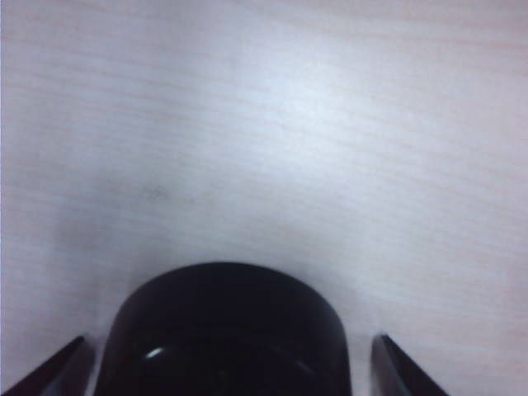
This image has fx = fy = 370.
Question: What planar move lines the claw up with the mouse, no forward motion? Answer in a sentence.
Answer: Jog 0.000 m to the left and 0.021 m up.

